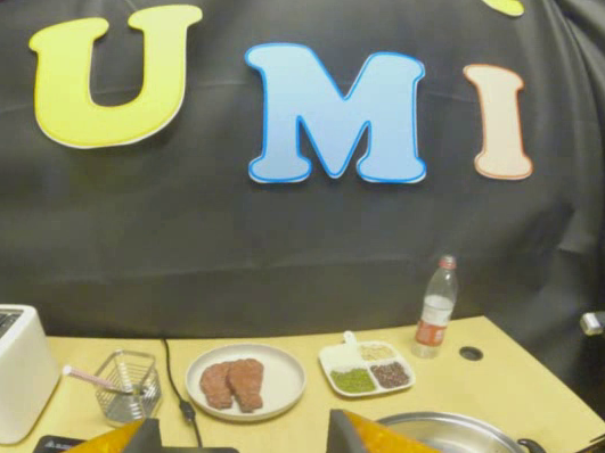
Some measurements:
The pot @ x=473, y=434 is how far from the camera?
=> About 39.9 centimeters.
Need depth of pixel x=235, y=281 from the camera.
=> About 72.2 centimeters.
Tell me how far into the scene pixel x=327, y=208 sits, measured from the camera.
=> About 71.3 centimeters.
Pick the farther one: pixel x=460, y=265 or pixel x=301, y=156.
=> Pixel x=460, y=265.
Depth difference? pixel x=326, y=184 vs. pixel x=64, y=439.
=> About 35.5 centimeters.
